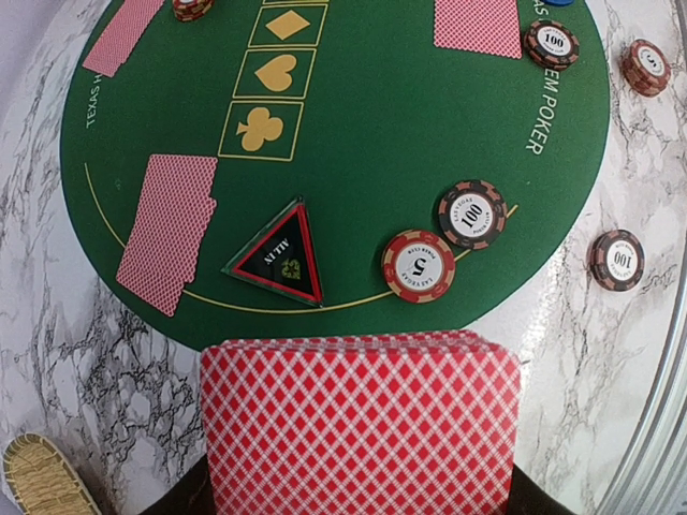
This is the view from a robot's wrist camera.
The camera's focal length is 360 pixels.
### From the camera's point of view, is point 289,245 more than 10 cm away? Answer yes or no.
Yes.

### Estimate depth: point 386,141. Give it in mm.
217 mm.

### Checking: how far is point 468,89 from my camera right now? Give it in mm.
211 mm.

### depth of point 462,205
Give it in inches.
8.0 in.

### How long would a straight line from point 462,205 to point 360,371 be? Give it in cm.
16.4 cm.

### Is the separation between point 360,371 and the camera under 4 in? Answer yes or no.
Yes.

